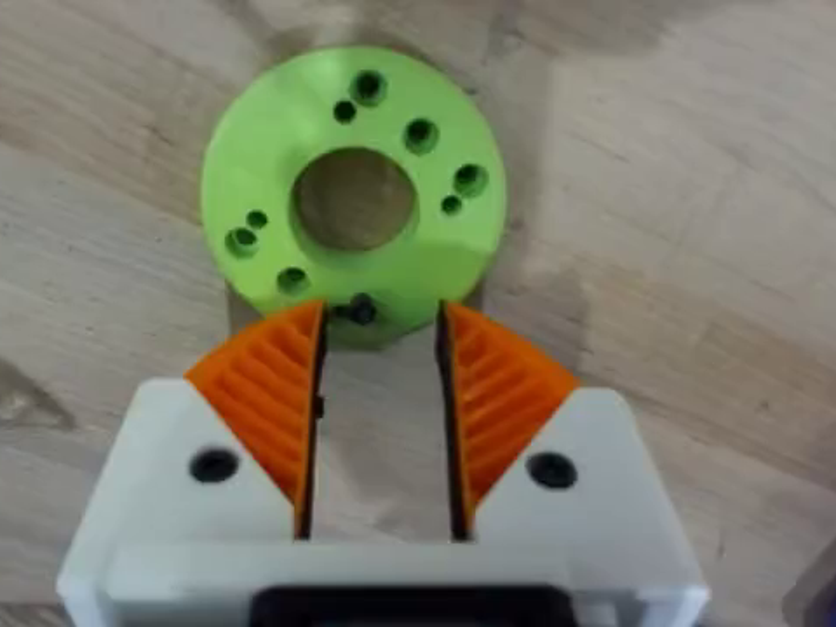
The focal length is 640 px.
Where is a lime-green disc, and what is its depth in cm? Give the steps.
Location: (350, 96)
Edge pixels: (215, 134), (493, 249)
Size in pixels = sqrt((493 - 215)^2 + (249 - 134)^2) = 301 px
Physical size ≈ 9.1 cm
Depth = focal length * physical size / size in pixels = 640 * 9.1 / 301 = 19.3 cm
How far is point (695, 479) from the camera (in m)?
0.259
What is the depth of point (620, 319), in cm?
22.7
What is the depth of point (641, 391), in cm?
24.0
